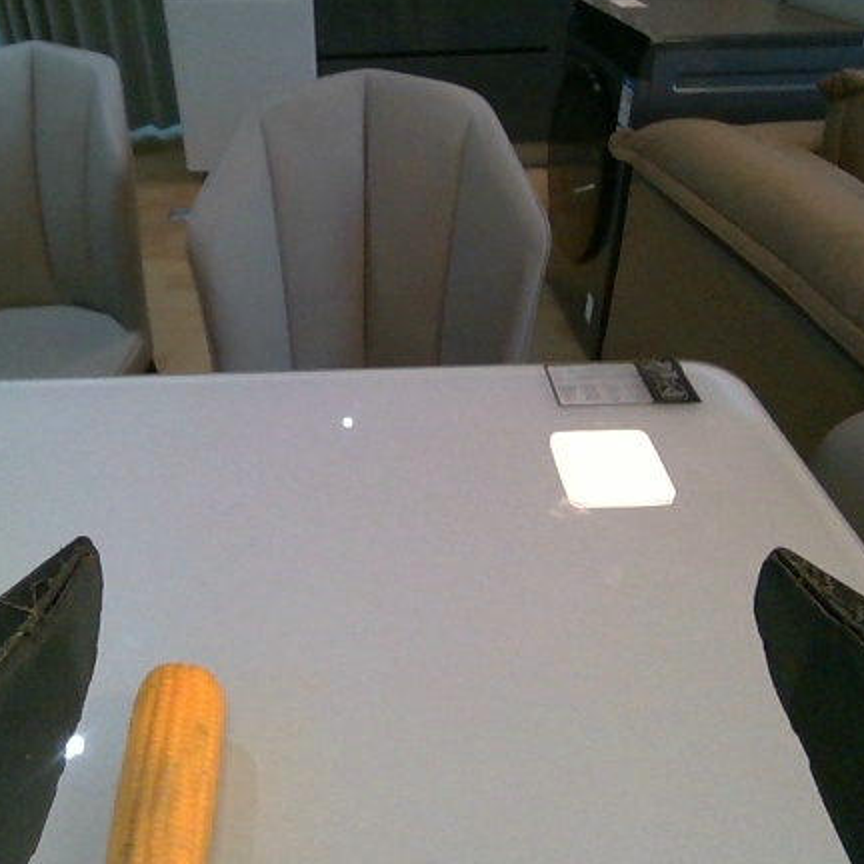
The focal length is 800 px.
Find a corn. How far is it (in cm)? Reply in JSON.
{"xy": [167, 763], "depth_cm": 38.5}
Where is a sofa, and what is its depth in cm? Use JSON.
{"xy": [803, 285], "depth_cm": 117.1}
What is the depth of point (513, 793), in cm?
44.1
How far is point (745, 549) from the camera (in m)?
0.607
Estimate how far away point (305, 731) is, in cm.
46.8
